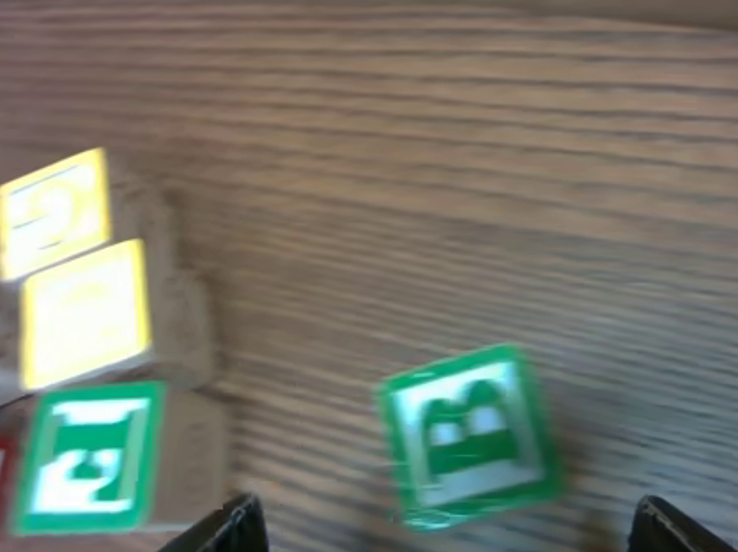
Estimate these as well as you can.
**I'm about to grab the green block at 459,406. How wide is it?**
about 29 millimetres

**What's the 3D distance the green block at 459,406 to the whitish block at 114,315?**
about 82 millimetres

